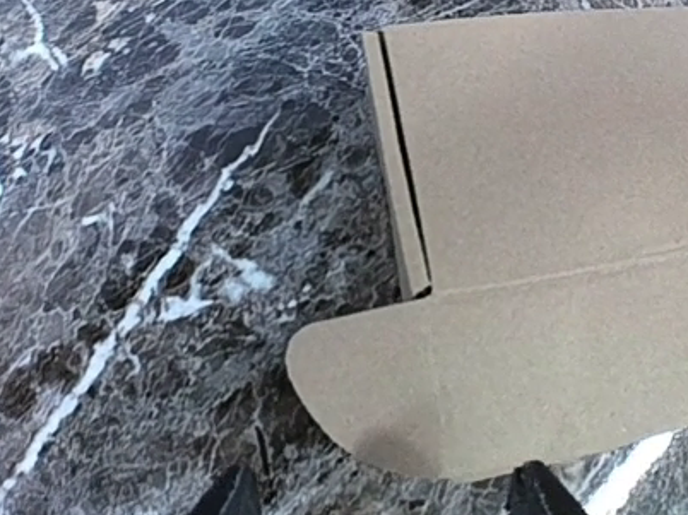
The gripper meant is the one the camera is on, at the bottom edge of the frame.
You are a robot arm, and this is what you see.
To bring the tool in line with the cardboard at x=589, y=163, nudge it right.
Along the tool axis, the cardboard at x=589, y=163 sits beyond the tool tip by 9.3 cm.
